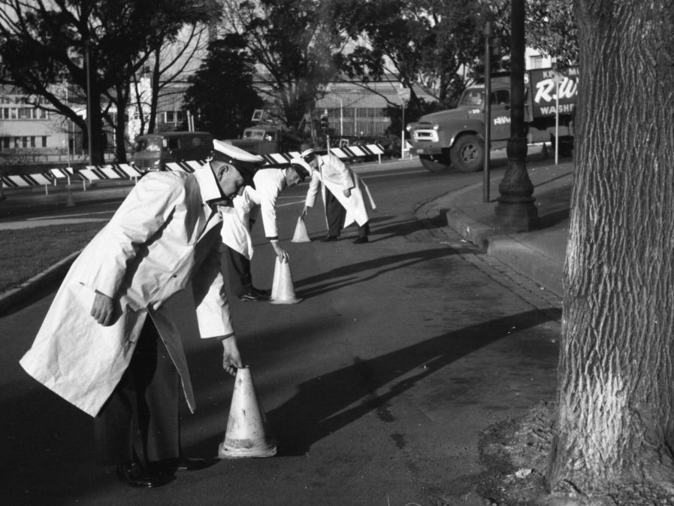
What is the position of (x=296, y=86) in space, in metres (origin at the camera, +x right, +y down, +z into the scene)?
(-2.04, -8.35, 48.63)

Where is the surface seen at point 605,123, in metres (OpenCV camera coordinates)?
(1.20, -0.57, 4.32)

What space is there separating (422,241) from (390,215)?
11.7 feet

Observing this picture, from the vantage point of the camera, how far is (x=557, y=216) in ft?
50.4

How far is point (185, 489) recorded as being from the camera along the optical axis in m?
4.83

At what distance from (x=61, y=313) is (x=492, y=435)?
8.08 feet

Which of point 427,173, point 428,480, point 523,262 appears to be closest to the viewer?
point 428,480

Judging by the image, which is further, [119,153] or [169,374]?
[119,153]

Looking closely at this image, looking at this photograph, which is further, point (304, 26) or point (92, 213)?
point (304, 26)

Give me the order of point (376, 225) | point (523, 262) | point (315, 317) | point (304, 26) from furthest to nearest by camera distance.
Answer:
point (304, 26) → point (376, 225) → point (523, 262) → point (315, 317)

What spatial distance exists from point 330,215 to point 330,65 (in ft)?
108

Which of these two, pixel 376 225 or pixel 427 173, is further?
pixel 427 173

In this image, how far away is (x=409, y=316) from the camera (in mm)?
9265

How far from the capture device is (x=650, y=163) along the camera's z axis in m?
4.24

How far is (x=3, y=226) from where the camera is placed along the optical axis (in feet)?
60.3

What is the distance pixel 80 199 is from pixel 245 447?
24.3 metres

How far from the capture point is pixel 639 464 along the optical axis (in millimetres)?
4276

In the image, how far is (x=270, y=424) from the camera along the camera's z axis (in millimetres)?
5853

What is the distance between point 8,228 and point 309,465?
13.8m

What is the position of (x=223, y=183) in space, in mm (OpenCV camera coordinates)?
(-560, -345, 4768)

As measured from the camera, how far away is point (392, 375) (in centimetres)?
704

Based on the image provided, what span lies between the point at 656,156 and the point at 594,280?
2.00 ft

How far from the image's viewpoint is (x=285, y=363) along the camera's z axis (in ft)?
24.3
